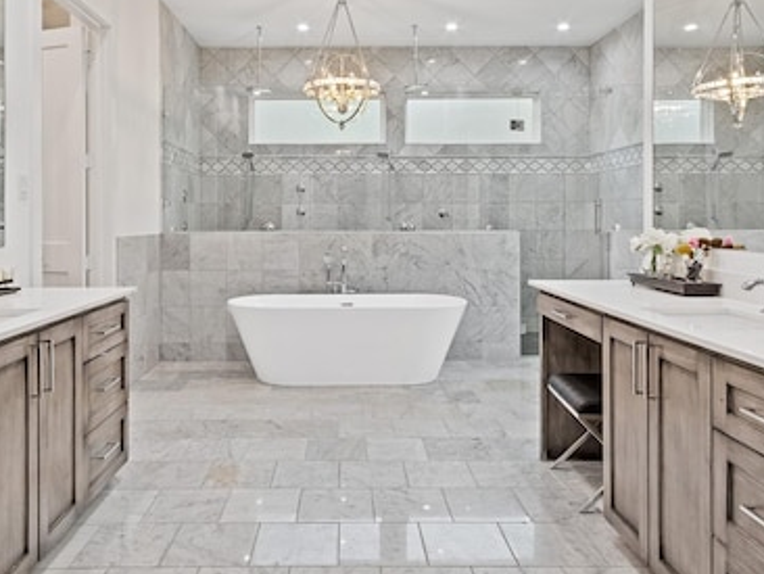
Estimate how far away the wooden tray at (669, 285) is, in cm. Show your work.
Edges: (629, 281), (720, 291)
Physical size ≈ 35.4 cm
Size in the image = √((720 - 629)² + (291 - 281)²) = 92 px
Focal length ≈ 730 px
Distance = focal length × physical size / size in the image = 730 × 35.4 / 92 = 280.9 cm
